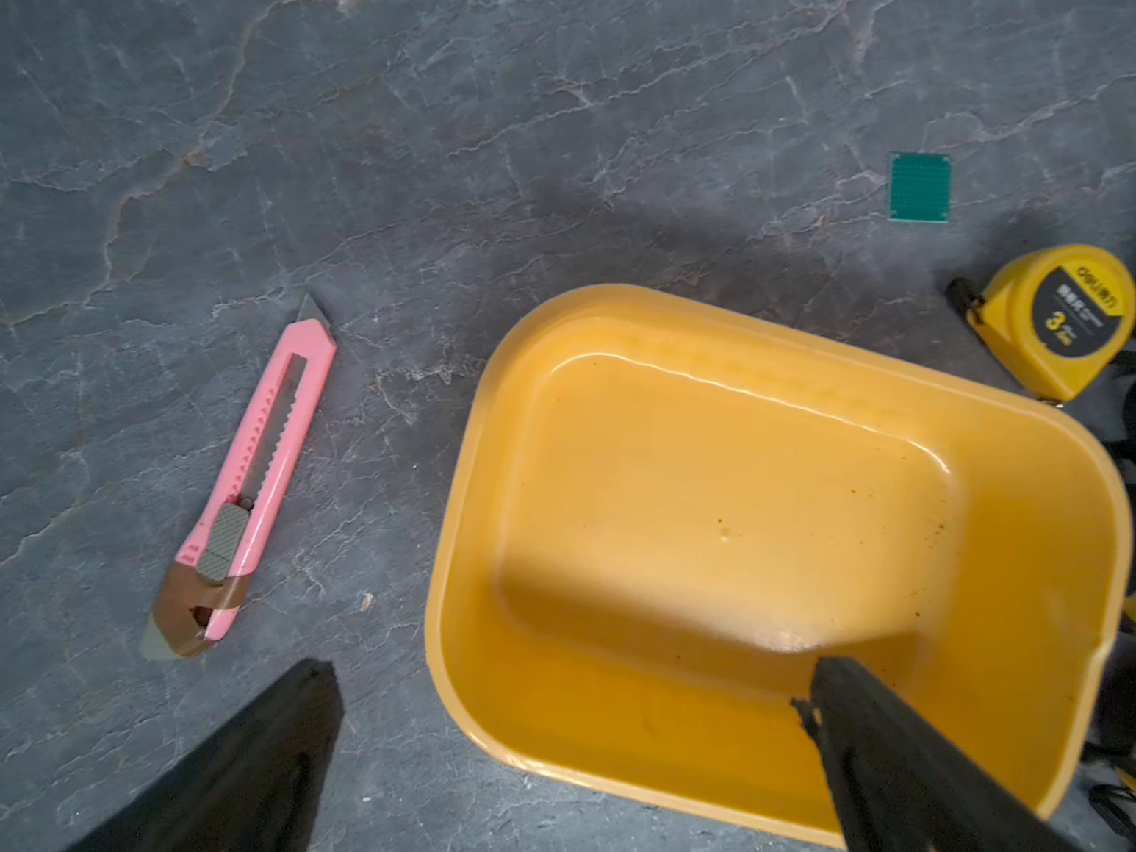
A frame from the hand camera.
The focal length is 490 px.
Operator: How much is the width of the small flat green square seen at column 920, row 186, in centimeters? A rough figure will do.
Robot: My estimate is 3 centimeters.
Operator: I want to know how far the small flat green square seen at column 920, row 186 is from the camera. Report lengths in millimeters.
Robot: I'd estimate 237 millimeters.
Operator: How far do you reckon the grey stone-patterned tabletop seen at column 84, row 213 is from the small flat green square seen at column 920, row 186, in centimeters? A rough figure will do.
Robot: Roughly 39 centimeters.
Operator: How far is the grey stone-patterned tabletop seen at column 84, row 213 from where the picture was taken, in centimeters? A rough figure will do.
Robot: 22 centimeters.
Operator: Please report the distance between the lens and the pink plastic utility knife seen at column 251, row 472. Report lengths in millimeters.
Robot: I'd say 222 millimeters.
